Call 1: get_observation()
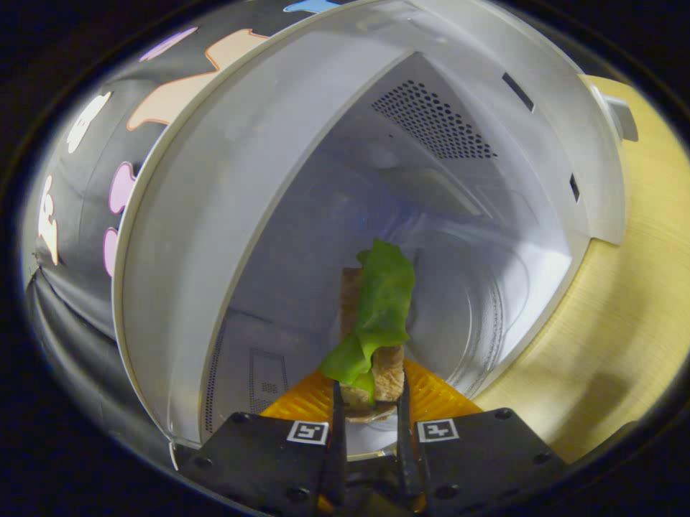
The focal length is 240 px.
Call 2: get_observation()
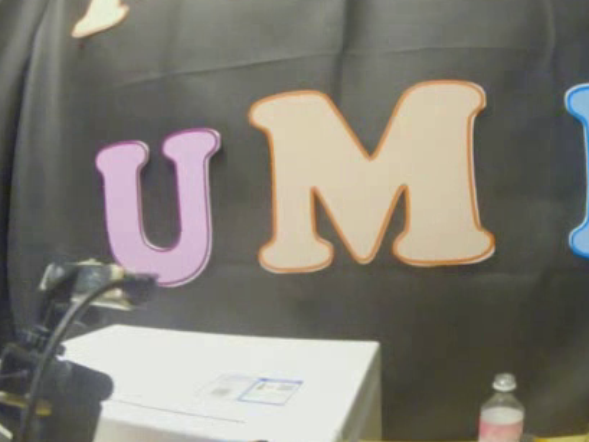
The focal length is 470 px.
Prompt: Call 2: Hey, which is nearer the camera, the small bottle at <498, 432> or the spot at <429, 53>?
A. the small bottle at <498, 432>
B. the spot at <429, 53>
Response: A

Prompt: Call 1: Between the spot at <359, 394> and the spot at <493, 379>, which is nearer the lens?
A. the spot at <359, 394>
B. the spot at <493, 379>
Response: A

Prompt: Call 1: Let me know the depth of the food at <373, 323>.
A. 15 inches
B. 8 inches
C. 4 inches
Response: C

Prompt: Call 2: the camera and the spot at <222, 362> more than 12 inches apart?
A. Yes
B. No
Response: A

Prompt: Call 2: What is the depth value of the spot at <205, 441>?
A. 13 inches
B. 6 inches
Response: A

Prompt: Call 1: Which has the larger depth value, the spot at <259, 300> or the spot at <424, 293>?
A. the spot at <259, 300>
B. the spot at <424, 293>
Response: A

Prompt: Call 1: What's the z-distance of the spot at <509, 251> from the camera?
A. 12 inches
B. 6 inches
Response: B

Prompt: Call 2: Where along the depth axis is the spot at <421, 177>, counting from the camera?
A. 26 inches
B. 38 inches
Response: A

